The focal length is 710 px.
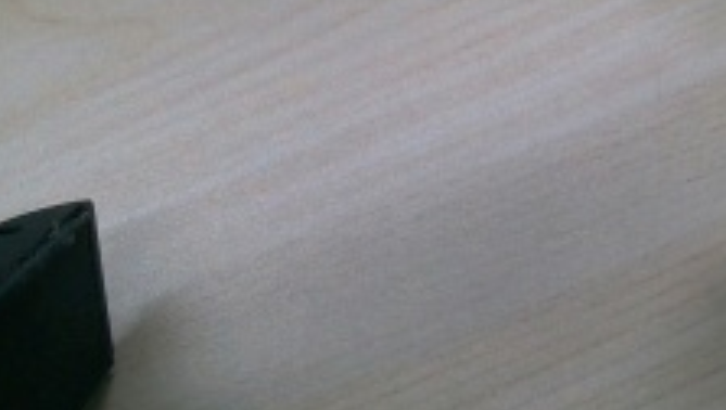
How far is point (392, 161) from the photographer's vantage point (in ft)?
0.367

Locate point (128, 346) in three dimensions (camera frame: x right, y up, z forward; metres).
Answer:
(-0.033, -0.020, 0.101)

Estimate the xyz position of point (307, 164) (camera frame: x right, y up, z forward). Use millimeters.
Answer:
(-9, 6, 112)

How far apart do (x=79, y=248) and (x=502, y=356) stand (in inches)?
2.24

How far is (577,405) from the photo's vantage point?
95 mm

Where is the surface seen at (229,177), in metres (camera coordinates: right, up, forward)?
(-0.021, 0.004, 0.112)

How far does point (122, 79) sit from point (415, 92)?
4.9cm

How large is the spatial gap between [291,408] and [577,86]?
69 mm

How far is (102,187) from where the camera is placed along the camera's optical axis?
0.112 metres

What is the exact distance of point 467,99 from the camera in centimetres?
11.6

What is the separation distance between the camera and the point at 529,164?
0.111m

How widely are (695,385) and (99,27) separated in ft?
0.367

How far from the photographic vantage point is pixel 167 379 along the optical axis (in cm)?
9.9

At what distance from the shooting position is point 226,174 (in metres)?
0.112

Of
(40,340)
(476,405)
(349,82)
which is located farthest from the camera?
(349,82)

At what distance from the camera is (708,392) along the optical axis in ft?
0.312

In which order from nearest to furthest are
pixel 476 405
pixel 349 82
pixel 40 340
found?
1. pixel 40 340
2. pixel 476 405
3. pixel 349 82

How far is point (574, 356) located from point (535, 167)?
3.0 cm

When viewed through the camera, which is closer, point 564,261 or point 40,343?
point 40,343

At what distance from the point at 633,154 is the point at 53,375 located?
0.286ft

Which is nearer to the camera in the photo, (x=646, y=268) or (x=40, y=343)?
(x=40, y=343)

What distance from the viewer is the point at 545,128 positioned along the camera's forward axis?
113 mm

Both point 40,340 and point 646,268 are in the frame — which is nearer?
point 40,340
